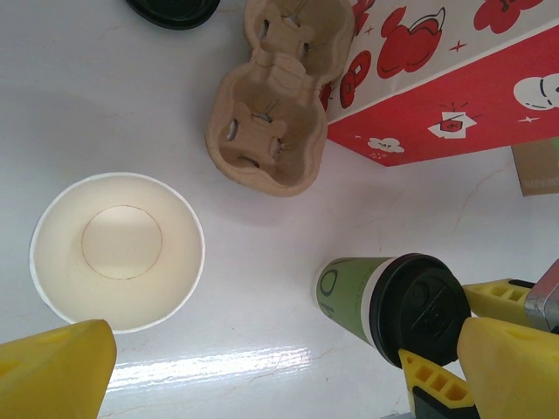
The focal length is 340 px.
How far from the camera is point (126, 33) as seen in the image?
11.46 inches

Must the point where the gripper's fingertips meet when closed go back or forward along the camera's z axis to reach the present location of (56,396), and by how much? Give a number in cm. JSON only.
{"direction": "back", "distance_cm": 2.1}

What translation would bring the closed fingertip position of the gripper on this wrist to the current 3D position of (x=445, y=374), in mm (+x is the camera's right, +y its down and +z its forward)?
(100, 67, 115)

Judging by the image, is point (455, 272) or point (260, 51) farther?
point (455, 272)

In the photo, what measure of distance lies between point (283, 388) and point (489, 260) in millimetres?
341

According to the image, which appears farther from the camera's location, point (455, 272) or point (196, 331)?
point (455, 272)

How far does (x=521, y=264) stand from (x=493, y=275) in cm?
6.6

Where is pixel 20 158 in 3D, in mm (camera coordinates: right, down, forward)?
(-196, -38, 256)

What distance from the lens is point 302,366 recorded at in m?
0.35

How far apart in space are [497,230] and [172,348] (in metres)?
0.46

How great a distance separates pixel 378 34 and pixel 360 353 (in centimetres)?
32.2

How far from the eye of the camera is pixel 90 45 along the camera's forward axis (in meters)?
0.28

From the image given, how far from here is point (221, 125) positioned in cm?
27.9

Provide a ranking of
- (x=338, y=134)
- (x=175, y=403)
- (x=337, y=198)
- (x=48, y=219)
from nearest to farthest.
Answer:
(x=48, y=219) < (x=175, y=403) < (x=338, y=134) < (x=337, y=198)

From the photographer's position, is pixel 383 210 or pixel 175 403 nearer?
pixel 175 403

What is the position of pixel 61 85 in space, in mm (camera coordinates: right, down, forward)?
(-173, -98, 269)

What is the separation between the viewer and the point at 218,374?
0.31 m

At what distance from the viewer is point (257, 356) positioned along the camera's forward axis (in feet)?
1.08

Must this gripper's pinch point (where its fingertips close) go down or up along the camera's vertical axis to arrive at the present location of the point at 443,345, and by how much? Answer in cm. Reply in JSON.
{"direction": "down", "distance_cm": 6.6}

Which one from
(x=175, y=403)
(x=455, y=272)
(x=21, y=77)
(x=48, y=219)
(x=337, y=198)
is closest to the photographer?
(x=48, y=219)

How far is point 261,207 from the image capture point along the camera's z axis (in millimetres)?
338

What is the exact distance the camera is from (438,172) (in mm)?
445

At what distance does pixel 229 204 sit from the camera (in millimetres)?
324

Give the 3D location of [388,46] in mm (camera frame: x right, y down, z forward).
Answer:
(86, -129, 271)

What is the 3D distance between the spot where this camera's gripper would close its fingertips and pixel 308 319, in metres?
0.28

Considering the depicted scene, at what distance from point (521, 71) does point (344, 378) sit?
0.32 m

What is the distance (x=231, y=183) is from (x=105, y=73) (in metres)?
0.14
